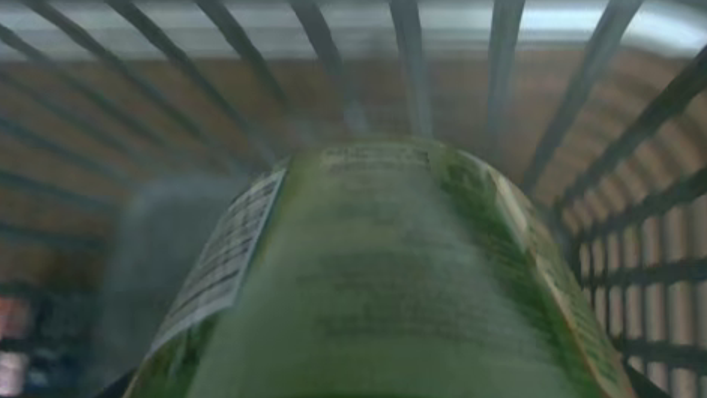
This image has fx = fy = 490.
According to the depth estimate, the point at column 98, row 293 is 0.34 metres from the camera.
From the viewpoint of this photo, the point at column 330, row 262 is 0.07 metres away.
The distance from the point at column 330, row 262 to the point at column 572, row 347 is 0.03 metres.
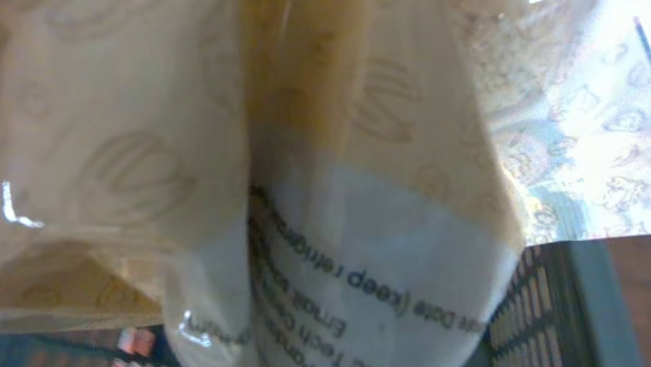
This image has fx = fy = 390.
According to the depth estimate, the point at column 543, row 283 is 0.27 metres from the camera.
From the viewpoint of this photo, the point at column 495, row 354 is 0.39 metres away.
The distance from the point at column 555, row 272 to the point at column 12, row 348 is 0.41 metres.
